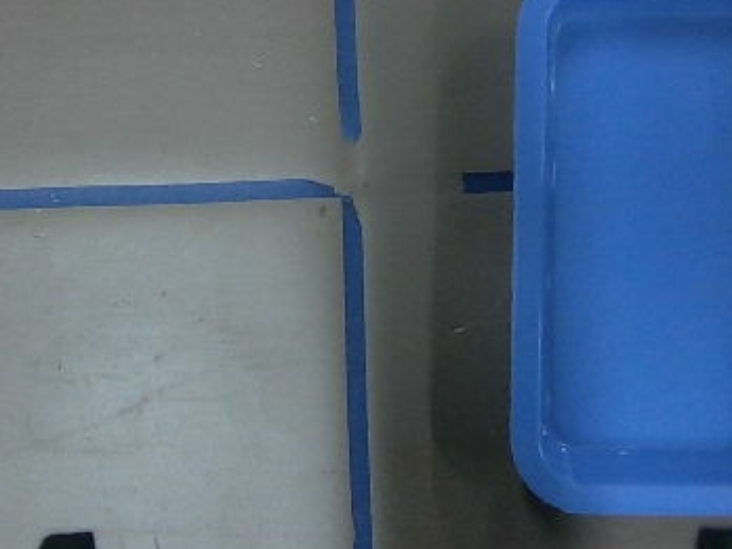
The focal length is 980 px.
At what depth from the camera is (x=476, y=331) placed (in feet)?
1.641

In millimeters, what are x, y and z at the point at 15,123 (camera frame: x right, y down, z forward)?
(-176, -76, 480)

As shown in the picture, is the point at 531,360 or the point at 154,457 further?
the point at 154,457

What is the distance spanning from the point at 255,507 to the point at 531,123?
0.238m

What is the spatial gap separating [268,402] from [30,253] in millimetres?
142

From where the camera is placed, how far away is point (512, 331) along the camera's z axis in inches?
18.44

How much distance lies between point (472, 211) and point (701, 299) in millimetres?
123

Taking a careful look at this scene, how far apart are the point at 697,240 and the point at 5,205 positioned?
0.348m

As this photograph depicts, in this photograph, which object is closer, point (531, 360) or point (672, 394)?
point (531, 360)

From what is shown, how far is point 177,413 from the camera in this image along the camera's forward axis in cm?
50.1

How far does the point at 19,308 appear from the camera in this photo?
19.35 inches

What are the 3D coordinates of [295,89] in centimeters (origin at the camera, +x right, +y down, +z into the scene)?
(-3.5, -9.3, 48.2)

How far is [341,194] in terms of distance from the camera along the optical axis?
489 mm

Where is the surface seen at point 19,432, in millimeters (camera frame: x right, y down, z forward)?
(-177, 80, 499)

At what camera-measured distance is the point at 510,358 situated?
1.646 ft

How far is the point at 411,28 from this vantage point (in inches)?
18.90

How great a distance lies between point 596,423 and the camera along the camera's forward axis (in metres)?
0.506

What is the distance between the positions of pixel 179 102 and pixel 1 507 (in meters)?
0.227

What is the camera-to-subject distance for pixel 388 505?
510mm

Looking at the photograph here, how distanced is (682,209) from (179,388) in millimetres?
269
